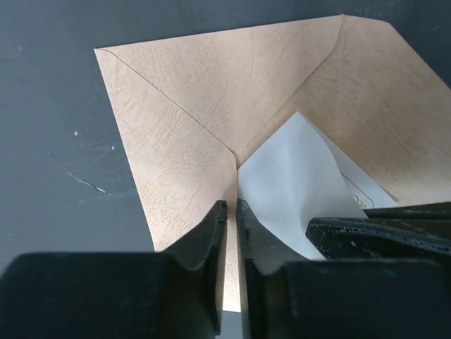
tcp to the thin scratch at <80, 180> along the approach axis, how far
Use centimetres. 1.7 centimetres or so.
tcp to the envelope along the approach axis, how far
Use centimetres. 2.9 centimetres or so.
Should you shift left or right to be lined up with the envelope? Left, I think.
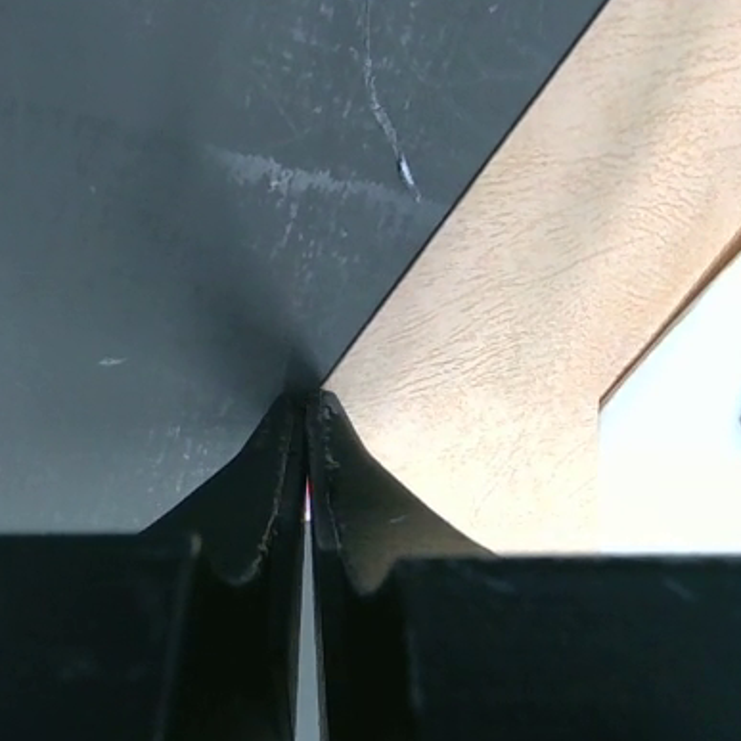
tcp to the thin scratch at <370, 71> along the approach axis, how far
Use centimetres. 2.3 centimetres or so.
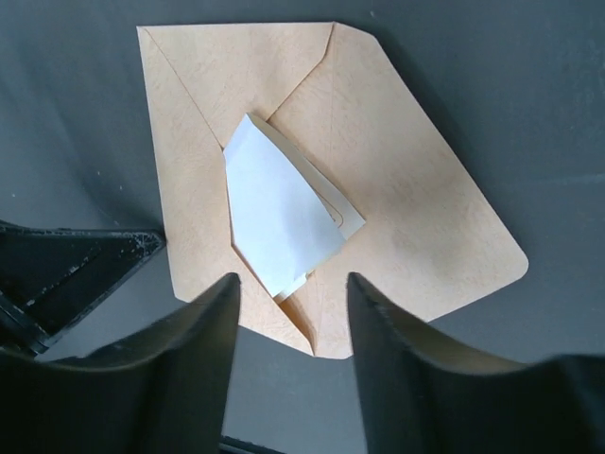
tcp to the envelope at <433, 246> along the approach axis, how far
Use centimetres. 1.4 centimetres or so.
